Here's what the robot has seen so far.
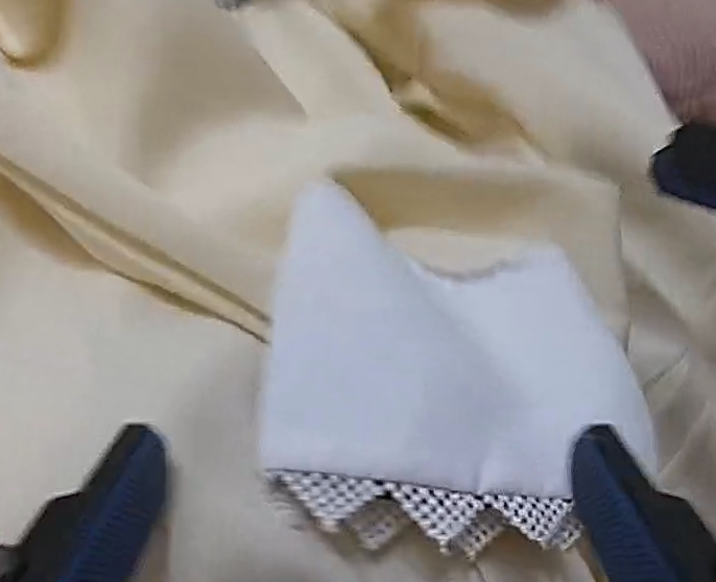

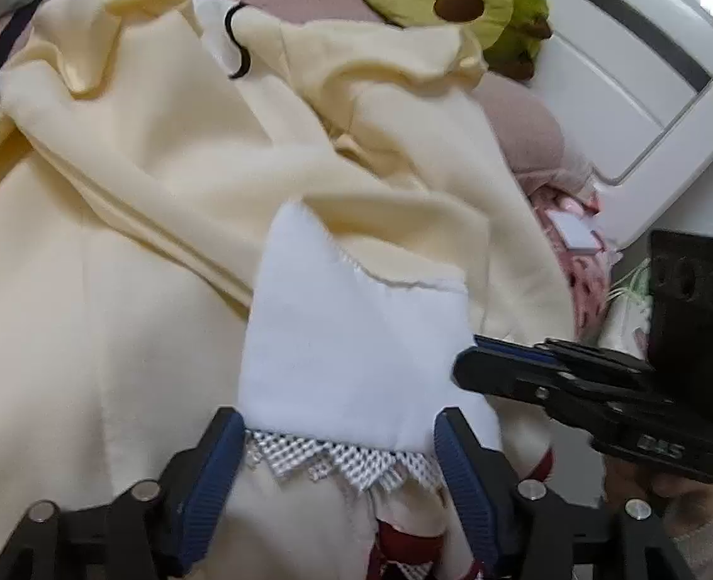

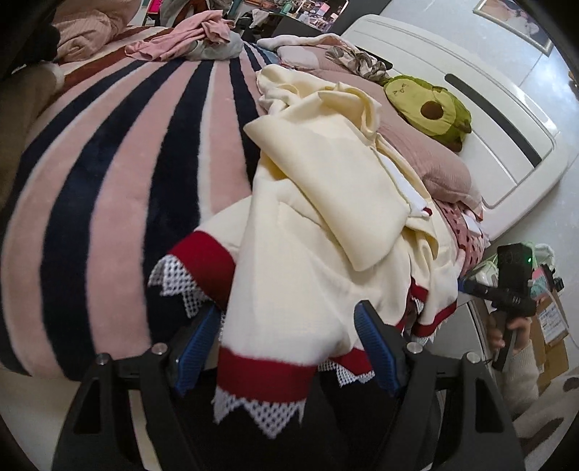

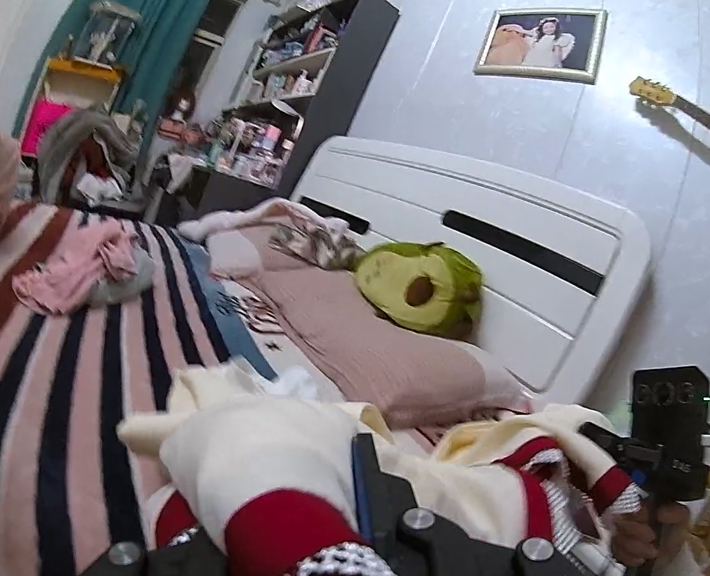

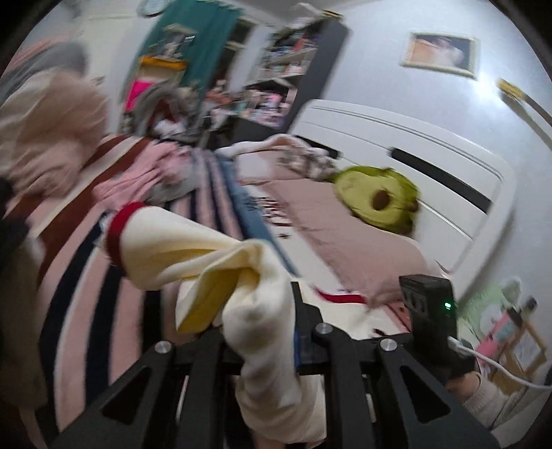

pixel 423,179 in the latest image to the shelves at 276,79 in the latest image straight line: 1603 mm.
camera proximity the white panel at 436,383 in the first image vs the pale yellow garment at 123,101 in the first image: The white panel.
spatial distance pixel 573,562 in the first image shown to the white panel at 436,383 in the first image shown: 74 mm.
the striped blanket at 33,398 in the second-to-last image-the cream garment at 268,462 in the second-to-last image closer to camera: The cream garment.
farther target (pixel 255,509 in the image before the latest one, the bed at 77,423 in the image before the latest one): The bed at 77,423 in the image before the latest one.
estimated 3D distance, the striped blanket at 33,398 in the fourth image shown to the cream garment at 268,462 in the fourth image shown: 424 mm.
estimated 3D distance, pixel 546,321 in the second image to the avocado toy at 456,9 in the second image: 522 mm.
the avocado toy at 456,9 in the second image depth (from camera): 485 mm.
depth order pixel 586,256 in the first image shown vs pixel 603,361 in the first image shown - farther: Pixel 586,256 in the first image shown.
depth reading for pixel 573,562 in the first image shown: 173 mm.
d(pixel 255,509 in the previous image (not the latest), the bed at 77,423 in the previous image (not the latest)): 392 mm.
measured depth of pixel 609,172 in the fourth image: 910 mm.
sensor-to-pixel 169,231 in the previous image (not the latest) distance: 1395 mm.
